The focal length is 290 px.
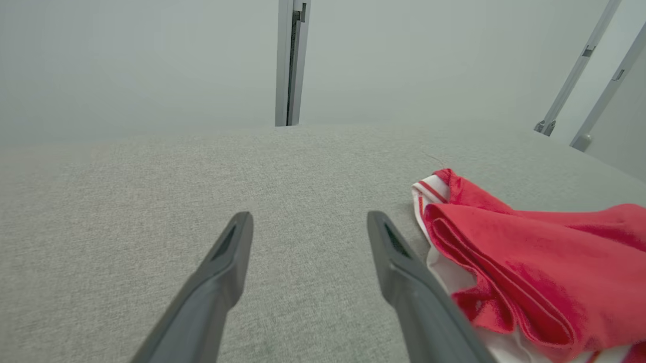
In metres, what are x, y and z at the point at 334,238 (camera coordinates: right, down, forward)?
(0.008, 0.043, 0.213)

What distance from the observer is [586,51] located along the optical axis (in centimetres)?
82.8

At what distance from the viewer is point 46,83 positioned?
47.4cm

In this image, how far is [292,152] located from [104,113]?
0.45 metres

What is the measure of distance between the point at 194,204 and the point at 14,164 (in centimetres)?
20.2

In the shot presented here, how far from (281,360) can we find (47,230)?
0.19m

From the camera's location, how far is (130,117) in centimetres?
55.7

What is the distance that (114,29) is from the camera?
480mm

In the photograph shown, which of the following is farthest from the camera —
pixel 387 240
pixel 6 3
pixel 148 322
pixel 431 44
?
pixel 431 44

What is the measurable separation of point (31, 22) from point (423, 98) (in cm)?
82.3

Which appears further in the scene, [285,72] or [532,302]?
[285,72]

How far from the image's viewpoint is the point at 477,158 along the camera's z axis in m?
0.38

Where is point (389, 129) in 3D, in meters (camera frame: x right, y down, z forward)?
(0.098, -0.076, 0.436)

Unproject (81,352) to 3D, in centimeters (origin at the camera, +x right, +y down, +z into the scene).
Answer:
(-11.9, 8.4, 12.8)

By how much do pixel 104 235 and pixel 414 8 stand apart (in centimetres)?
72.9

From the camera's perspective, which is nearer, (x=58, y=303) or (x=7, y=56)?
(x=58, y=303)

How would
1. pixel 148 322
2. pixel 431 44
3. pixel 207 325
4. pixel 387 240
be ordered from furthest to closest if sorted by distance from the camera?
pixel 431 44 → pixel 148 322 → pixel 387 240 → pixel 207 325

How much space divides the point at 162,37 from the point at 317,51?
309 mm

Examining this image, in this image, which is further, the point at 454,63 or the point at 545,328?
the point at 454,63

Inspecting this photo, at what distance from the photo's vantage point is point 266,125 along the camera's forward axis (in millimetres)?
689

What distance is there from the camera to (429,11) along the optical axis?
67.7cm

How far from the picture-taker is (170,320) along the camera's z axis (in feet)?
0.20

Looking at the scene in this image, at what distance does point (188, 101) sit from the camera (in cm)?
58.7
